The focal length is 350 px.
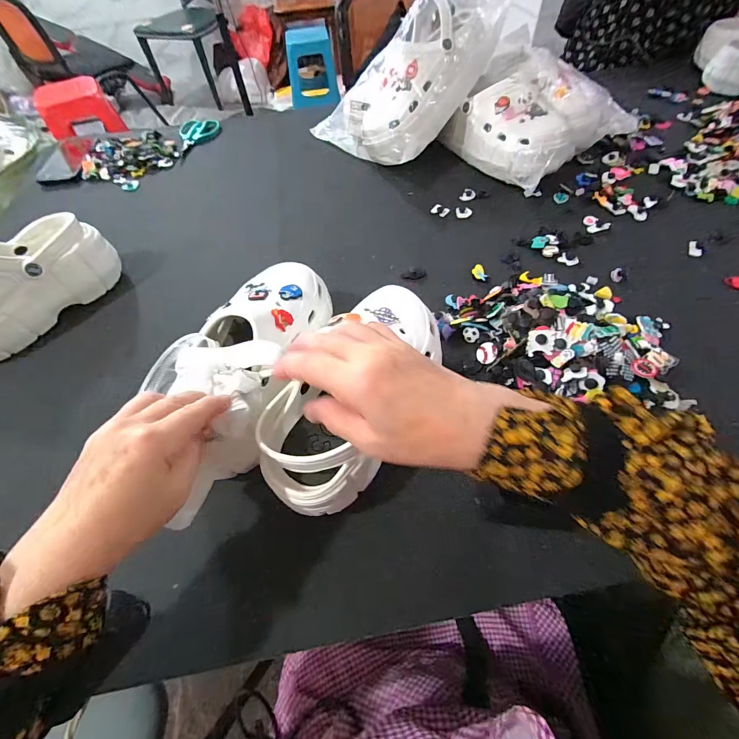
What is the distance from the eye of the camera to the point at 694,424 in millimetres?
218

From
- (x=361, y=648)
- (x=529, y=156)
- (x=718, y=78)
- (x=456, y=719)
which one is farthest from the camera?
(x=718, y=78)

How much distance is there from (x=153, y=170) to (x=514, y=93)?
68.7 centimetres

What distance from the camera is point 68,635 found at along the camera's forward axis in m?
0.189

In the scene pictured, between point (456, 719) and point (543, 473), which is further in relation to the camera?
point (456, 719)

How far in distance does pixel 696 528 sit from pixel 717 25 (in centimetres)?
130.0

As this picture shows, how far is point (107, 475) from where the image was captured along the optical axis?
20.6cm

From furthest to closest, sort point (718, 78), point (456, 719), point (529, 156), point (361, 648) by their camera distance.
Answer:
point (718, 78) > point (529, 156) > point (361, 648) > point (456, 719)

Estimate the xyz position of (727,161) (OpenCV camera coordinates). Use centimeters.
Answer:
(62.4, -36.2, 61.3)

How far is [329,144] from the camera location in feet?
2.391

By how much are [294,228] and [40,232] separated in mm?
346

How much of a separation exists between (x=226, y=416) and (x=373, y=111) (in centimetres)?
60.4

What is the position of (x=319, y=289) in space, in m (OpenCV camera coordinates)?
(-0.060, -0.094, 0.415)

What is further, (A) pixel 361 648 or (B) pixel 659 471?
(A) pixel 361 648

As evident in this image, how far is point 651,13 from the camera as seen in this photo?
0.827 meters

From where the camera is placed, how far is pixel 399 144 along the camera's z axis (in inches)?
22.82

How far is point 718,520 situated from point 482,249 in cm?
44.1

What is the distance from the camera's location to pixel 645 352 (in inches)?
16.20

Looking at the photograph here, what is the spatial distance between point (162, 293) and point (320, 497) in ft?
1.399

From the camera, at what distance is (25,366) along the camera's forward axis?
48.0 centimetres

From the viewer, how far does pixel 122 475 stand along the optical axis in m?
0.205

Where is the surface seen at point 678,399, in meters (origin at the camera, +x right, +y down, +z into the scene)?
(0.333, 0.033, 0.380)

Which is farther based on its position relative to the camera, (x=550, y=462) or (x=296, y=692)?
(x=296, y=692)
